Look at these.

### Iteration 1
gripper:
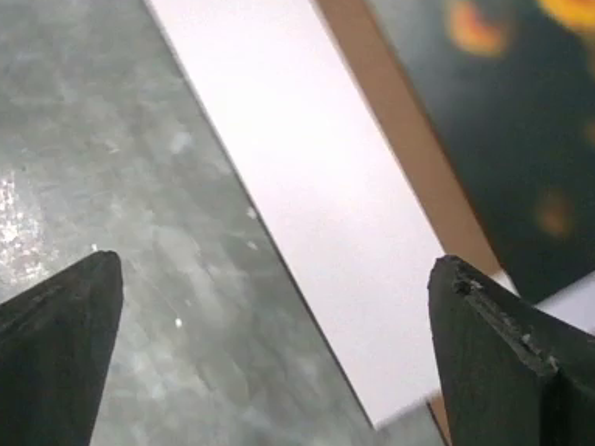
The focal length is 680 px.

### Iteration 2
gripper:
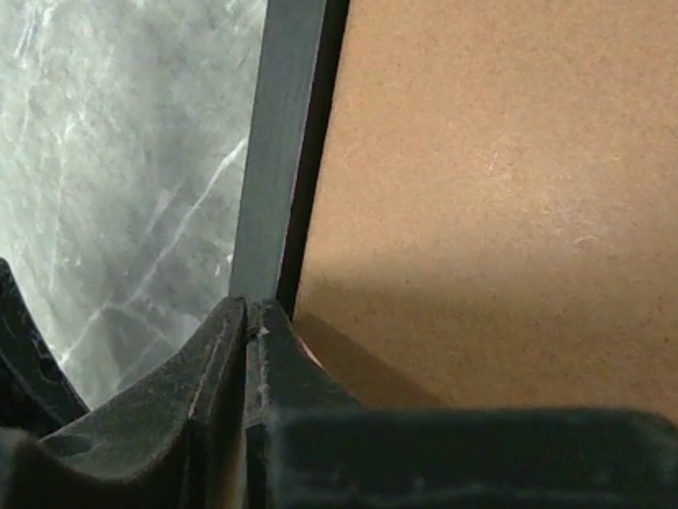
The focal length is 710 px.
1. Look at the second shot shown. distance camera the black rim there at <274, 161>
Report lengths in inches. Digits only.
5.8
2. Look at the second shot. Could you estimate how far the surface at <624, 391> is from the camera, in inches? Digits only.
4.0
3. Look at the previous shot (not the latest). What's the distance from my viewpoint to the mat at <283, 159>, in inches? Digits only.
9.0
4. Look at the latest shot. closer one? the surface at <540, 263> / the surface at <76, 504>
surface at <76, 504>
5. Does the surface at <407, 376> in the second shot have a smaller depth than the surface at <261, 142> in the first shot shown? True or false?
true
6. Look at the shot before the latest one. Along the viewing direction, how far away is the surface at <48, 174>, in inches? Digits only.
8.8
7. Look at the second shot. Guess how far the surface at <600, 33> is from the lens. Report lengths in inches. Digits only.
3.7
